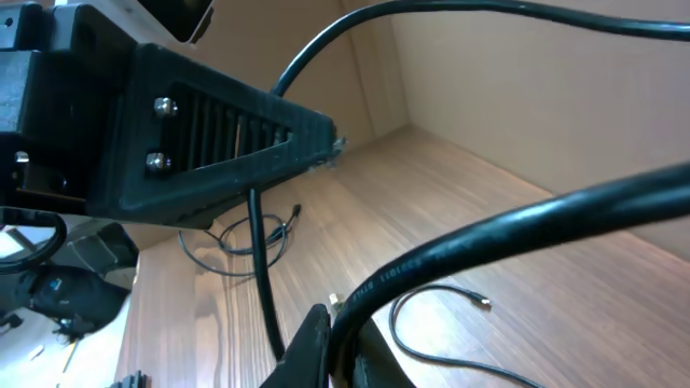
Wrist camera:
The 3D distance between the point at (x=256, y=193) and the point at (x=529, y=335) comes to 428 mm.
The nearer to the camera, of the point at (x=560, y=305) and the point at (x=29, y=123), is the point at (x=29, y=123).
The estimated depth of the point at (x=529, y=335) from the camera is 424 mm.
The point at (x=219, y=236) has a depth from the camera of 809 mm.
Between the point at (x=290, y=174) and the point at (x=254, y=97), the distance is 32 mm.
